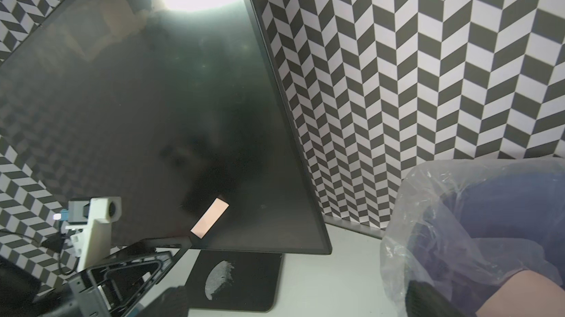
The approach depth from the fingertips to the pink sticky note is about 19.9 centimetres.
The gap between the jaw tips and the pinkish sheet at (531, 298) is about 26.1 centimetres.
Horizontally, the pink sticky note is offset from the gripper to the left.
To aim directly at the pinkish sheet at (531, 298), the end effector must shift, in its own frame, down.
